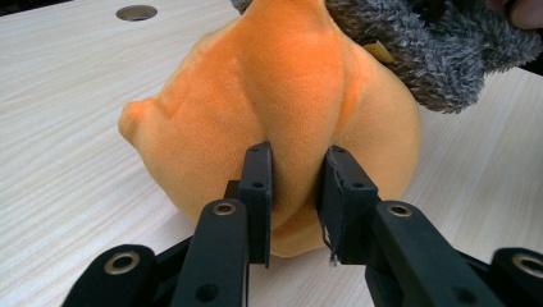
Question: the depth at the surface at (49, 129)?
Answer: 210 millimetres

Question: Tell me the distance from the camera to the surface at (291, 44).
Answer: 88 millimetres

Question: How much distance separates the camera from the surface at (96, 206)?
Answer: 171 millimetres

